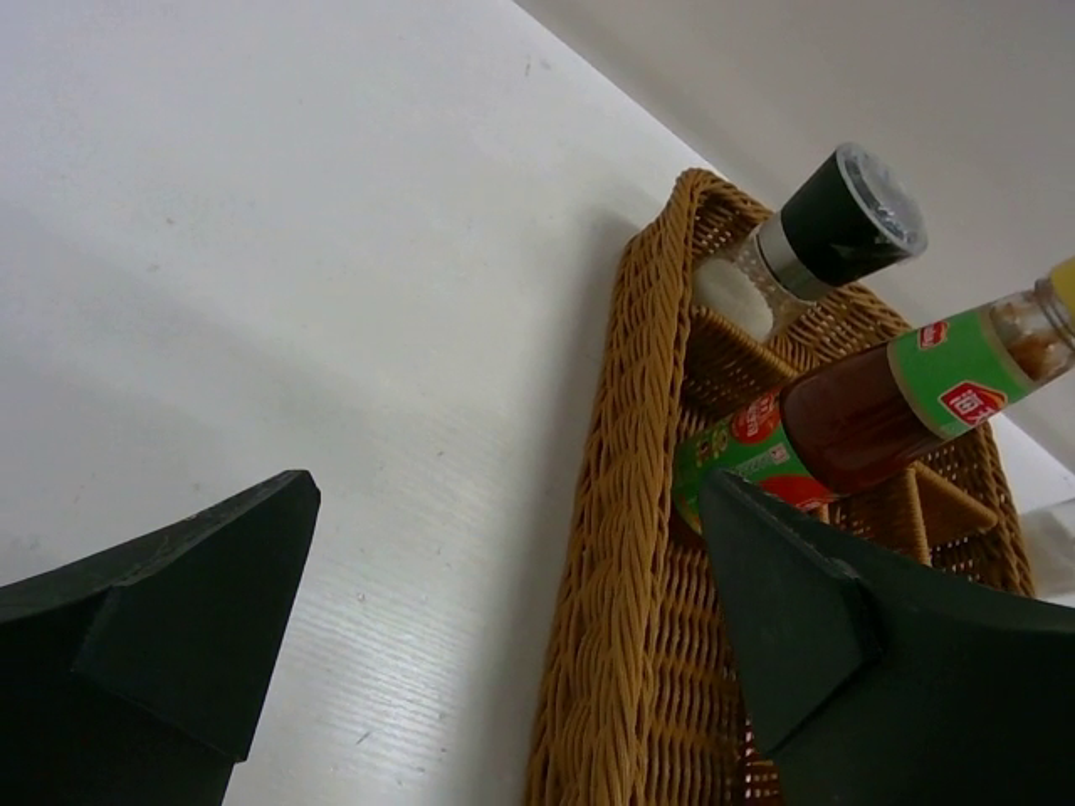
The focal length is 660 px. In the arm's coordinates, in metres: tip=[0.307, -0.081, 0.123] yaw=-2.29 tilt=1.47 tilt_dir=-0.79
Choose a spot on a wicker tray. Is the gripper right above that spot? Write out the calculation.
Wicker tray: at (640, 722)
Spot straight below the gripper: (333, 603)
Gap right in the picture ≈ 0.084 m
Gap up in the picture ≈ -0.040 m
Picture right, in the arm's axes = (cos(yaw), sin(yaw)) = (cos(-2.29), sin(-2.29)) = (-0.659, -0.752)
Picture up, in the arm's axes = (-sin(yaw), cos(yaw)) = (0.752, -0.659)
Move = gap right * picture right + gap up * picture up = 0.084 * (-0.659, -0.752) + (-0.040) * (0.752, -0.659) = (-0.085, -0.037) m
New position = tip + move = (0.307, -0.081) + (-0.085, -0.037) = (0.222, -0.118) m
Distance to move = sqrt((-0.085)^2 + (-0.037)^2) = 0.093 m
Lined up (within 0.02 m)? 0.093 >= 0.02, so no
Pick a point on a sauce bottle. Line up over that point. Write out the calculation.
Sauce bottle: at (849, 423)
Spot straight below the gripper: (333, 603)
Gap right in the picture ≈ 0.144 m
Gap up in the picture ≈ 0.059 m
Picture right, in the arm's axes = (cos(yaw), sin(yaw)) = (cos(-2.29), sin(-2.29)) = (-0.659, -0.752)
Picture up, in the arm's axes = (-sin(yaw), cos(yaw)) = (0.752, -0.659)
Move = gap right * picture right + gap up * picture up = 0.144 * (-0.659, -0.752) + 0.059 * (0.752, -0.659) = (-0.051, -0.147) m
New position = tip + move = (0.307, -0.081) + (-0.051, -0.147) = (0.256, -0.228) m
Distance to move = sqrt((-0.051)^2 + (-0.147)^2) = 0.156 m
Lined up before the move (within 0.02 m)? 0.156 >= 0.02, so no
